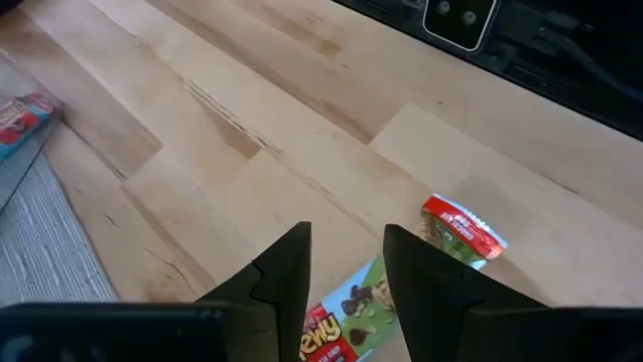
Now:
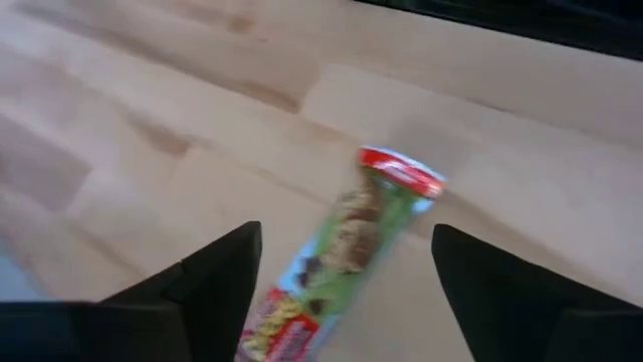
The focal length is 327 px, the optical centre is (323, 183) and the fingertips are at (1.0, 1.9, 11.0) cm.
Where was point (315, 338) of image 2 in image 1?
out of view
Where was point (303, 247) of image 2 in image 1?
[354, 275]
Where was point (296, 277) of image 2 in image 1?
[342, 302]
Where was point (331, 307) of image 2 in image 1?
[369, 340]
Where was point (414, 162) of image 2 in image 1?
[479, 221]
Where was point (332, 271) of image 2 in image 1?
[379, 305]
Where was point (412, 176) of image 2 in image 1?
[475, 235]
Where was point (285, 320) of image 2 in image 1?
[324, 341]
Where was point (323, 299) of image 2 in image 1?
[364, 330]
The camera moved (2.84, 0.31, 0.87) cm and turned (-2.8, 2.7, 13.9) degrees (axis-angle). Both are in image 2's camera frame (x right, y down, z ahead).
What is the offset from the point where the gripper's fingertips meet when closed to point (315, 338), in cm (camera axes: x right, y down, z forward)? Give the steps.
Same point in image 1: out of view, so can't triangulate
Depth ≈ 15.1 cm
Right of the camera = (x - centre x) · depth / focal length = (315 - 323) · 15.1 / 327 = -0.4 cm
Down from the camera = (y - centre y) · depth / focal length = (338 - 183) · 15.1 / 327 = 7.2 cm
Offset = (right, down, depth) - fingertips = (-0.4, 7.2, 15.1) - (1.0, 1.9, 11.0) = (-1.4, 5.3, 4.1) cm
Between the fingers? no
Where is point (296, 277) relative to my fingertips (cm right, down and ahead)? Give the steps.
Same point in image 1: (342, 302)
Lens distortion: small
Without the rotation = (342, 302) rotated by (2.8, -2.7, -13.9) degrees = (352, 278)
Disparity in x = 352 - 296 = 56 px
Pixels from centre = 352 - 323 = 29 px
Depth = (focal length · move right - pixels from centre · move ahead) / disparity = (327 · 2.84 - 29 · 0.87) / 56 = (928.68 - 25.23) / 56 = 903.45 / 56 = 16.1 cm
Right of the camera = (x - centre x) · depth / focal length = (296 - 323) · 16.1 / 327 = -1.3 cm
Down from the camera = (y - centre y) · depth / focal length = (277 - 183) · 16.1 / 327 = 4.6 cm
Offset = (right, down, depth) - fingertips = (-1.3, 4.6, 16.1) - (1.0, 1.9, 11.0) = (-2.3, 2.7, 5.1) cm
Between the fingers? no
